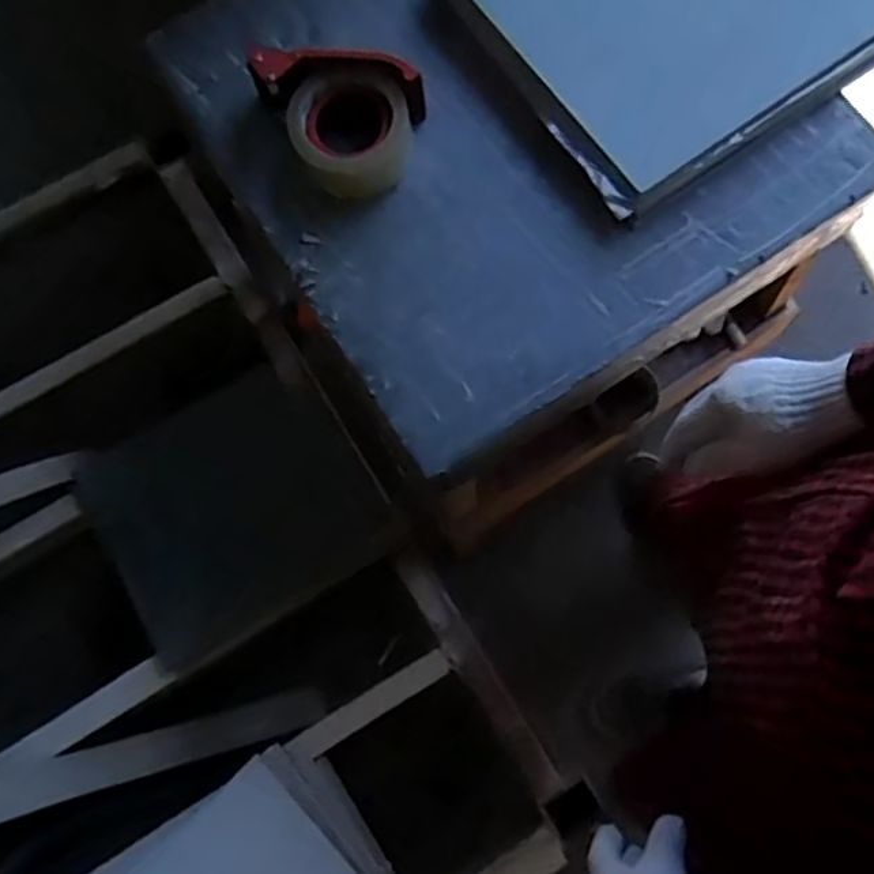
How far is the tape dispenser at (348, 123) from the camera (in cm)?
66.9
